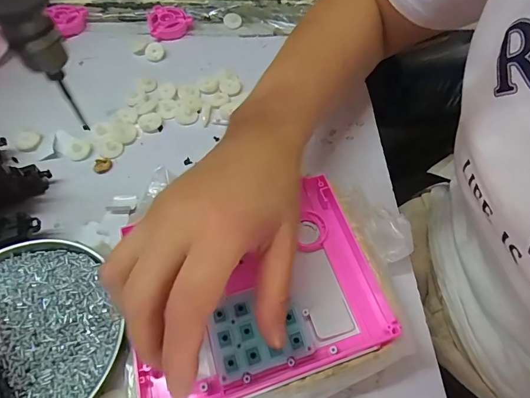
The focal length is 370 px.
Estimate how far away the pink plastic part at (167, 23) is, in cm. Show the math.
Edge pixels: (147, 22), (193, 22)
Physical size ≈ 5.9 cm
Size in pixels = 193 - 147 = 46 px
Distance from the camera = focal length · physical size / size in pixels = 370 · 5.9 / 46 = 47.5 cm
